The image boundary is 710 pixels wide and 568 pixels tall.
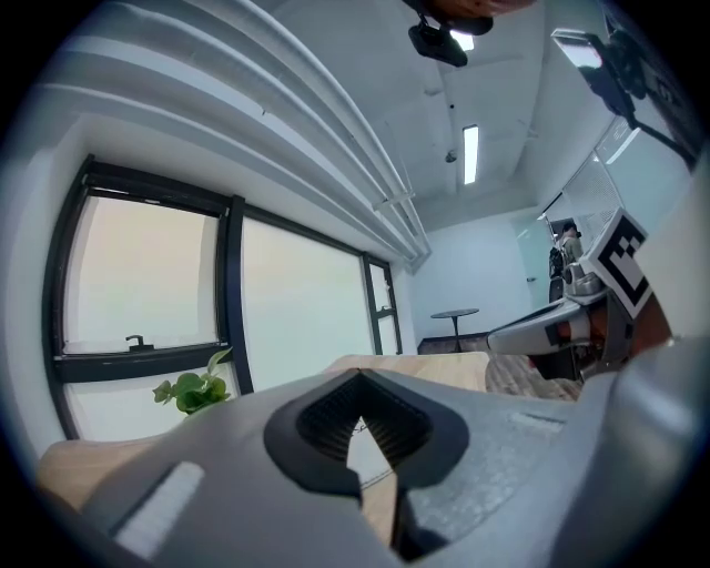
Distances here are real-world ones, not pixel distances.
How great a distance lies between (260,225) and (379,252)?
1.60 metres

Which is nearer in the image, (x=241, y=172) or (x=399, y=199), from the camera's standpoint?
(x=241, y=172)

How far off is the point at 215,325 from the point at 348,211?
133.5cm

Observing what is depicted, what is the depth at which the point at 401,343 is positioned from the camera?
274.3 cm

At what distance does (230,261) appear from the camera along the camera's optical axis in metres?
0.75

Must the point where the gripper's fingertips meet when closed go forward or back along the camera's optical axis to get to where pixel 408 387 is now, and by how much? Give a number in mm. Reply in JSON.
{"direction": "back", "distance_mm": 30}

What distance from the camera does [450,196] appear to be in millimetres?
3133

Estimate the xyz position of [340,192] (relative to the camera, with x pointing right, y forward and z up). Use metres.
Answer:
(-0.139, 1.287, 0.788)

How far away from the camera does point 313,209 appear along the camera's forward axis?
109.0 centimetres

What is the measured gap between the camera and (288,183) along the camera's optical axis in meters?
0.87

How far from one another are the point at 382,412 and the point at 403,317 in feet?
9.32

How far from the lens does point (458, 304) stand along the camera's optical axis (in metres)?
2.94

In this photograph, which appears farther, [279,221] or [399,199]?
[399,199]

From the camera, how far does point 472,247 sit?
289.2 cm

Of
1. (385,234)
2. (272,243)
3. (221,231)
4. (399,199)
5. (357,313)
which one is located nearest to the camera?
(221,231)

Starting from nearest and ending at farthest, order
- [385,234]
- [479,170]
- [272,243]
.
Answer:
[272,243], [385,234], [479,170]

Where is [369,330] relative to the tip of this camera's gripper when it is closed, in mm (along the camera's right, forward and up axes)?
(160, 1963, -496)

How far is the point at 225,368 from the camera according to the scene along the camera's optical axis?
67.4cm

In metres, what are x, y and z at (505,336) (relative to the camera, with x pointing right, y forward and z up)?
(0.144, 0.127, -0.049)

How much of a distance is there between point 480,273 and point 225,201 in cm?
373.7

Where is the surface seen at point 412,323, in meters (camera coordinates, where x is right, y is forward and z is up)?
(0.934, 2.710, -0.620)

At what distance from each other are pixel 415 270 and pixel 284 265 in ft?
9.34

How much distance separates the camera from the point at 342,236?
5.381ft

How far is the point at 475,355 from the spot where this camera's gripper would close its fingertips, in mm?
768

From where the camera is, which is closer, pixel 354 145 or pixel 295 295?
pixel 354 145

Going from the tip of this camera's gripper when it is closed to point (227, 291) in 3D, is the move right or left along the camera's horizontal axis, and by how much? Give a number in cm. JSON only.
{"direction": "left", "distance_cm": 65.0}

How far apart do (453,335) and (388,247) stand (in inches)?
87.10
